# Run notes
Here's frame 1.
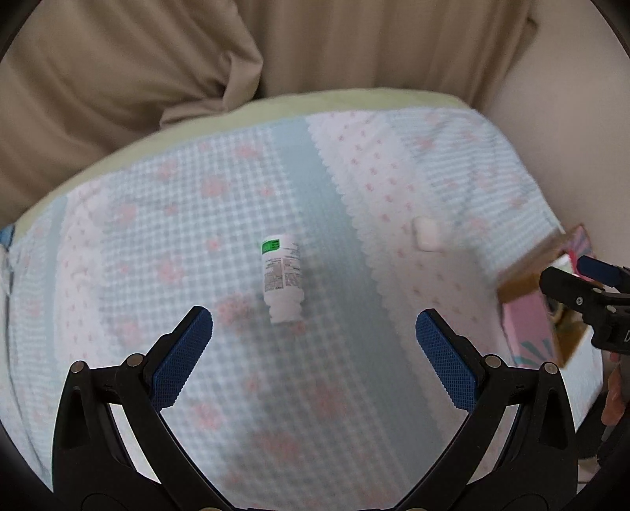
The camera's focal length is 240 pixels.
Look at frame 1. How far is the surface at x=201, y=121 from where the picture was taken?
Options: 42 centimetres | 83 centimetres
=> 42 centimetres
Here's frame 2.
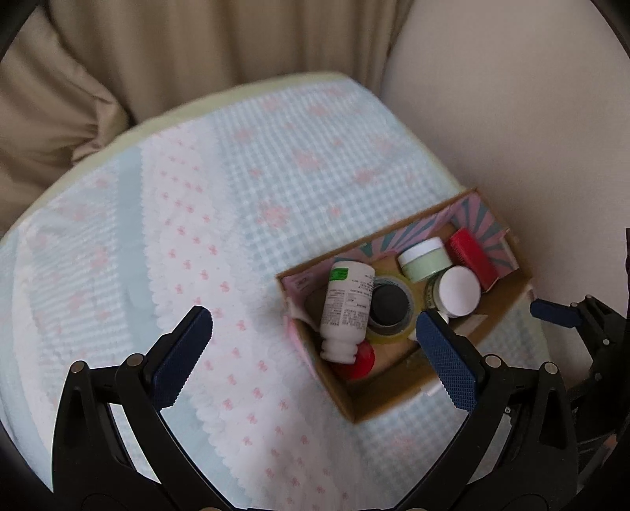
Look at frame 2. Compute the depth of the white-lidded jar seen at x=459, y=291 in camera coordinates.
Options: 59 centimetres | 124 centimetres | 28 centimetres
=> 28 centimetres
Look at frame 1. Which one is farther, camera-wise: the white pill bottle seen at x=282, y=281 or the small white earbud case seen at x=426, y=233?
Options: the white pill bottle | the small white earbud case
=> the small white earbud case
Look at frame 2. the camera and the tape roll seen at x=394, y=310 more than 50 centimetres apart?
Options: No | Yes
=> No
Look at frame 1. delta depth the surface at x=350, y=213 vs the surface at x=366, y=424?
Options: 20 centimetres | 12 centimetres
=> 12 centimetres
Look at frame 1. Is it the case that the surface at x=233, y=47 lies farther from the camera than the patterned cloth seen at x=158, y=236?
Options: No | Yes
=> Yes
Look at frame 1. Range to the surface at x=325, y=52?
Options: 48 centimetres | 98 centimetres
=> 48 centimetres
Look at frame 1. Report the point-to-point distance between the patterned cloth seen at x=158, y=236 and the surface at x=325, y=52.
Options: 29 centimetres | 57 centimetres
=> 57 centimetres
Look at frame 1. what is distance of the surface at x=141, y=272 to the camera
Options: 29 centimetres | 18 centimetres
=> 29 centimetres
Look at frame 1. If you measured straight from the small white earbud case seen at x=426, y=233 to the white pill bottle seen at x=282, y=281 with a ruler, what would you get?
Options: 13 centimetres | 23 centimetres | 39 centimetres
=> 23 centimetres
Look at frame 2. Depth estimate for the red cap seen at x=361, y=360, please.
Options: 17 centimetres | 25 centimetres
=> 25 centimetres
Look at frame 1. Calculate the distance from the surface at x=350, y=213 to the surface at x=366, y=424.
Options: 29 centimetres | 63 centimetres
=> 29 centimetres
